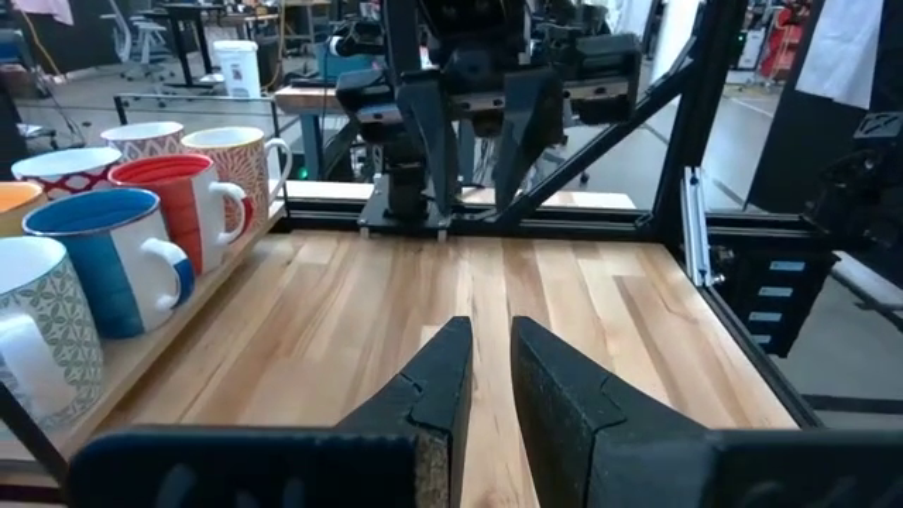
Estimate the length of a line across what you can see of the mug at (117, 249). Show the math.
Physical span ≈ 12.1 cm
Edges: (77, 194), (166, 318)
Apparent span = √((166 - 77)² + (318 - 194)²) = 153 px
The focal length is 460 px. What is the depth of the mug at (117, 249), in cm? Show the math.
Depth = focal length · physical span / apparent span = 460 · 12.1 / 153 = 36.4 cm
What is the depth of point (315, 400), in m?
0.378
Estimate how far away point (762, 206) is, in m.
2.809
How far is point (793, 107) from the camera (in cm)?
249.6
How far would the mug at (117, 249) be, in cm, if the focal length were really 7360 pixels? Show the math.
Depth = focal length · physical span / apparent span = 7360 · 12.1 / 153 = 582.1 cm
